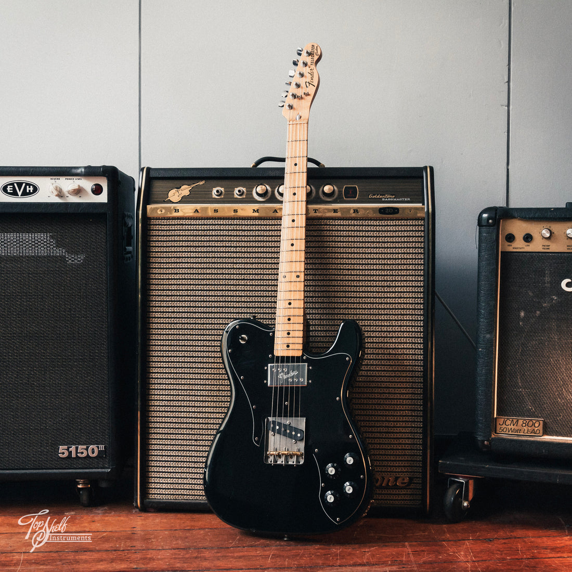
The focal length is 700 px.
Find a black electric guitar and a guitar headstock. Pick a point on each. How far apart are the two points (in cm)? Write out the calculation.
Black electric guitar: pixel (290, 387), depth ≈ 136.6 cm
Guitar headstock: pixel (302, 83), depth ≈ 147.0 cm
Gap in the image plane ≈ 61.9 cm
Depth gap = 147.0 − 136.6 = 10.4 cm
Total distance = √(gap in the image plane² + depth gap²) = √(61.9² + 10.4²) = 62.8 cm
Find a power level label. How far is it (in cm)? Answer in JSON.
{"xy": [519, 427], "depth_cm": 139.2}
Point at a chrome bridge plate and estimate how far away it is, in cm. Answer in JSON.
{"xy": [285, 440], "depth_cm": 135.5}
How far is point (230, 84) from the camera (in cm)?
178.4
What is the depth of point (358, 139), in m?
1.776
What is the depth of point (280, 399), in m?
1.365
